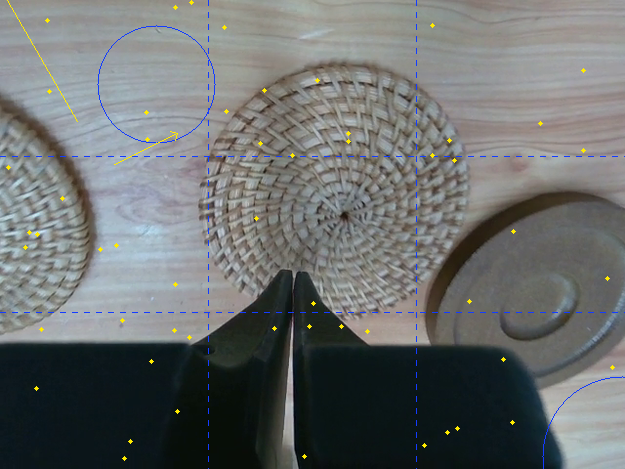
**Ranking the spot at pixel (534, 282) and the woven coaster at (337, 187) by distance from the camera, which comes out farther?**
spot at pixel (534, 282)

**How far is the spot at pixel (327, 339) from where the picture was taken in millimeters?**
83

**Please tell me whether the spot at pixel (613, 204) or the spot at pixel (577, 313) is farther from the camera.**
spot at pixel (577, 313)

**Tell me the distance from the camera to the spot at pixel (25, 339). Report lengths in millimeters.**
164

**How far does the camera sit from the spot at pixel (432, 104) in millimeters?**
139

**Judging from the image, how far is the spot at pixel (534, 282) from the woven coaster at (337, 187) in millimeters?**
108

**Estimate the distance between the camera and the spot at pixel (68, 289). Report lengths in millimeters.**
150

